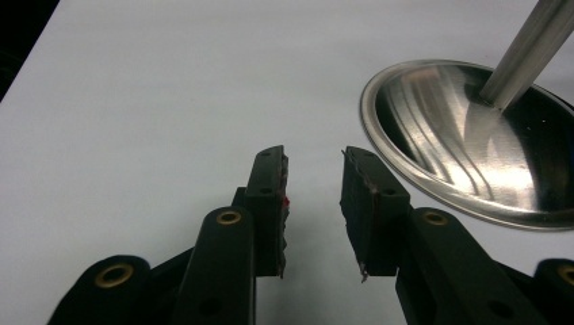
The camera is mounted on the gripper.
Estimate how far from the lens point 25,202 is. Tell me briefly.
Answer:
Maybe 5.3 inches.
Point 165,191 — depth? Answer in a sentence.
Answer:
Its depth is about 5.6 inches.
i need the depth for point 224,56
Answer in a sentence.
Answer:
The depth is 9.0 inches.
